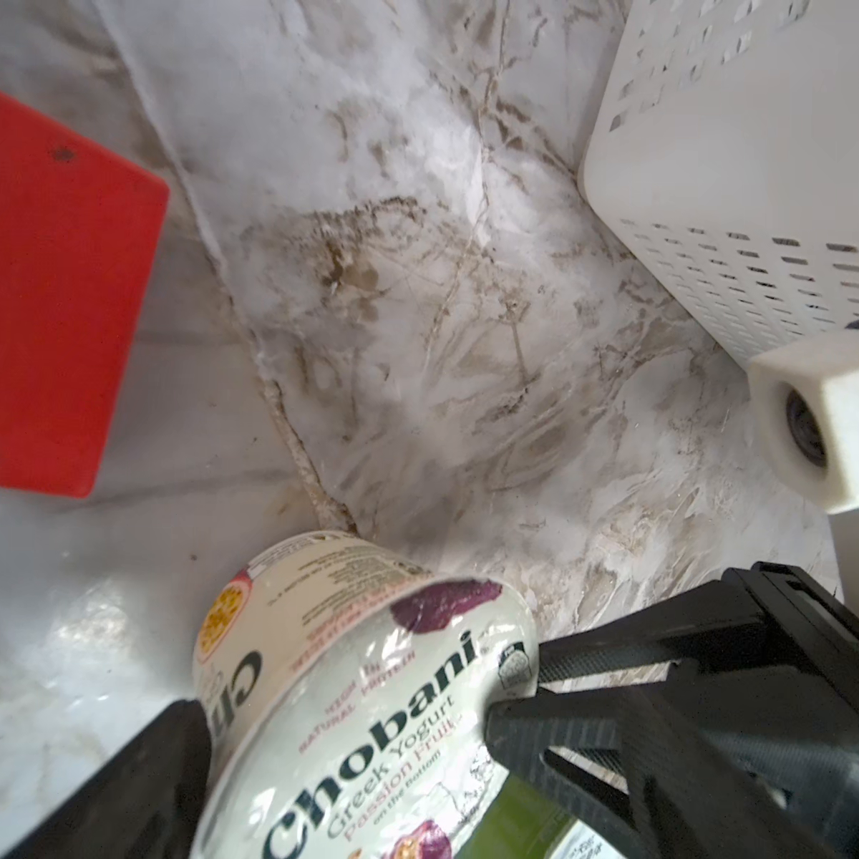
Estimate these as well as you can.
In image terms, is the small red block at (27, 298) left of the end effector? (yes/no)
yes
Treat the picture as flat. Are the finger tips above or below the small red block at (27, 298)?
below
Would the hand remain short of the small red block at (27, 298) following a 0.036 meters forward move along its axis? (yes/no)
no
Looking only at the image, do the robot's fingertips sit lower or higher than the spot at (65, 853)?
higher
